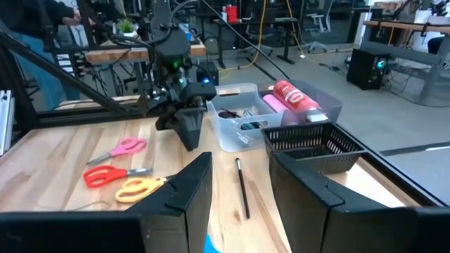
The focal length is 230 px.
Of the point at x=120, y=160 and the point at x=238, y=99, the point at x=238, y=99 is higher.
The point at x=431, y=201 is 19 mm above the table.
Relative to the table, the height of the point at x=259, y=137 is 28 mm.
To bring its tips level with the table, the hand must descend 215 mm.
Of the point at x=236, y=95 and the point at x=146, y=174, the point at x=236, y=95 is higher.
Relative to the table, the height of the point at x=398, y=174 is 18 mm.
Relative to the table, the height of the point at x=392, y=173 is 15 mm.
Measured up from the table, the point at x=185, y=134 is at 46 mm.
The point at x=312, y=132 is 33 mm above the table.
